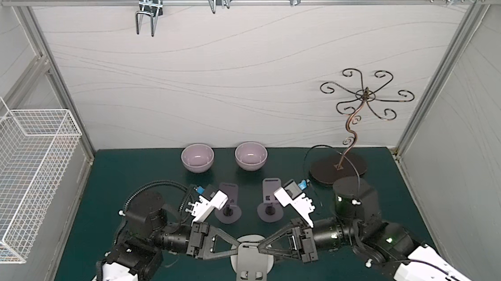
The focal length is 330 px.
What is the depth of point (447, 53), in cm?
96.4
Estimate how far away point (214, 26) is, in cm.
91.8
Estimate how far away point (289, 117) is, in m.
1.180
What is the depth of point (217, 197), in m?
0.651
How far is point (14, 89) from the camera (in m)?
0.827
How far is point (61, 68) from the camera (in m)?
1.000
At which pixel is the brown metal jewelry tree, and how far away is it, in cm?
(342, 166), 116.6 cm
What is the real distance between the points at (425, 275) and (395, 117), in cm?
50.9
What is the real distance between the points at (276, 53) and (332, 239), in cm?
62.1
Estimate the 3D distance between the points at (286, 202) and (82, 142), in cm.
89.7
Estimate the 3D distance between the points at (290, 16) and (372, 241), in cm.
66.3
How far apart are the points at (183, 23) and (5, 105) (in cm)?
48.9
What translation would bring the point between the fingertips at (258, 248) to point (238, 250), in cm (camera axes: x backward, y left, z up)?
0.4, 3.9, -0.3
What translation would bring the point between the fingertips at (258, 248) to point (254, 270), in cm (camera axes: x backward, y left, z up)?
-0.2, 0.8, -4.2
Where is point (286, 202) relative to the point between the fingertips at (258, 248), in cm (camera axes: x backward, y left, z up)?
2.2, -4.9, 9.0
